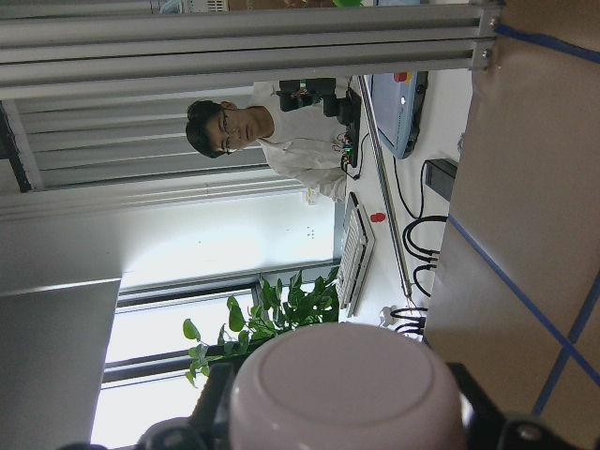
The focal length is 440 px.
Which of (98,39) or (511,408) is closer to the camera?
(98,39)

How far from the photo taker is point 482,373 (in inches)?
22.47

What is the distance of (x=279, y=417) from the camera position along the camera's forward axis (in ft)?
0.352

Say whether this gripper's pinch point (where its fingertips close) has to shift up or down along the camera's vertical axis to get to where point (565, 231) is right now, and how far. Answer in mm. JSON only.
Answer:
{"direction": "up", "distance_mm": 52}

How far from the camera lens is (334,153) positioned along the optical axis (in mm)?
1608

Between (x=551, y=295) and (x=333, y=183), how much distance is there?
50.74 inches

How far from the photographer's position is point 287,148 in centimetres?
159.1

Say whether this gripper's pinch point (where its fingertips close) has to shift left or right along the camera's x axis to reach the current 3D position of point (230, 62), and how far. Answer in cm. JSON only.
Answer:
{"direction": "left", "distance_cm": 7.9}

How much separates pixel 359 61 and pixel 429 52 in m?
0.074

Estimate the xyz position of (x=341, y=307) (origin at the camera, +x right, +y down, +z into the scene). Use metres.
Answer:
(0.135, 0.281, 1.478)

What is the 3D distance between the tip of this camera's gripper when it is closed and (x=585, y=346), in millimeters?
342

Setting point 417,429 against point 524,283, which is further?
point 524,283

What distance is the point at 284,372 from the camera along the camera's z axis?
12.1 cm

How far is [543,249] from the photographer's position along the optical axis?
1.413 ft

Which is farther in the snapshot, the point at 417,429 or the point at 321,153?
the point at 321,153

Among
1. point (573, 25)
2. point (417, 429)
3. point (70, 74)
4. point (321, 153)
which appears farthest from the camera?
point (321, 153)

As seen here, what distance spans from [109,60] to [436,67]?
319 millimetres

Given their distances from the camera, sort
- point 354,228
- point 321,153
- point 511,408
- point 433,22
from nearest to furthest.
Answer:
1. point 433,22
2. point 511,408
3. point 354,228
4. point 321,153

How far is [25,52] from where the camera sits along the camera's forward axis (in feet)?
1.206

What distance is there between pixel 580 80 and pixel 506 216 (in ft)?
0.532

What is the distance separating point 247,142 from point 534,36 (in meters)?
1.204

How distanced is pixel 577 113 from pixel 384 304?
825mm

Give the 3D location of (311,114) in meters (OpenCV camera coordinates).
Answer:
(0.034, -0.385, 1.525)

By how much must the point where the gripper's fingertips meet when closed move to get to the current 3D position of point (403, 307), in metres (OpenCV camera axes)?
(0.223, 0.134, 0.847)

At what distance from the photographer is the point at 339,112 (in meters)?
1.171

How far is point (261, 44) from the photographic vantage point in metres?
0.406

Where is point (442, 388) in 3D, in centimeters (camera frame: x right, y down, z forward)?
(3.7, 4.3, 11.5)
